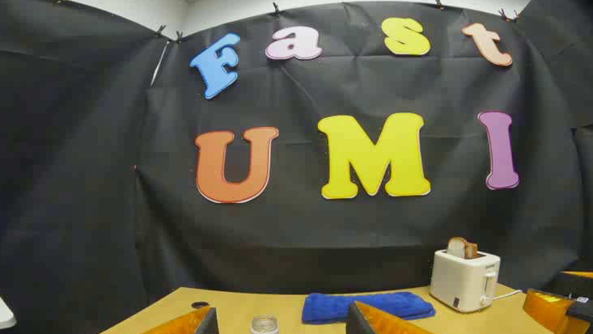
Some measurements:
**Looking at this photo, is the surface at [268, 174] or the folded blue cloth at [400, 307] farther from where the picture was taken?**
the surface at [268, 174]

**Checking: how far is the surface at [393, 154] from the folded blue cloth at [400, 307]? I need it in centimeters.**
47.9 centimetres

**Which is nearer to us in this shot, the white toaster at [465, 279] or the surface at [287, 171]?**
the white toaster at [465, 279]

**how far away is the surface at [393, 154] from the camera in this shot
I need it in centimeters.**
73.4 centimetres

